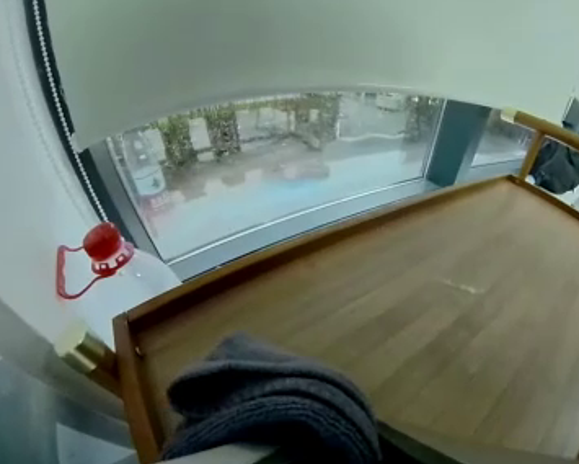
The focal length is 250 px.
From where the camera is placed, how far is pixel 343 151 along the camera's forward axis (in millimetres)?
702

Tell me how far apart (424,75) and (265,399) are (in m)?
0.561

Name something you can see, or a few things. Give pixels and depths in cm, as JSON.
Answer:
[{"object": "cloth", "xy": [284, 402], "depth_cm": 7.1}]

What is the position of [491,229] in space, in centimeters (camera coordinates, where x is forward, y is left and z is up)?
(25.4, -25.4, 1.8)

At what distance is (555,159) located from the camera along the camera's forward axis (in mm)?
878

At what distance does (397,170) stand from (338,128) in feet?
0.932

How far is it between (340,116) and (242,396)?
69.2 centimetres

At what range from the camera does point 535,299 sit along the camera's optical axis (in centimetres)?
15.6

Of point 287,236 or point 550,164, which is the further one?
point 550,164

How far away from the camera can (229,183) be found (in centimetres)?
62.1

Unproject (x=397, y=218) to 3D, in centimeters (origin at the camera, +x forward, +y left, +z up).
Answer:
(26.9, -12.1, 2.0)

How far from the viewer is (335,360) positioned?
141mm

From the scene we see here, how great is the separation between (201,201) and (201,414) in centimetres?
57.5

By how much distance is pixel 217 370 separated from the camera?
0.286 ft

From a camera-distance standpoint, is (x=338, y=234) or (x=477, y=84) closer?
(x=338, y=234)

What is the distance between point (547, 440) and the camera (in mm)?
62

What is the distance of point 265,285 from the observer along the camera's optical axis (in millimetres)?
202

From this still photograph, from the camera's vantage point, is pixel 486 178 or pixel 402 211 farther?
pixel 486 178
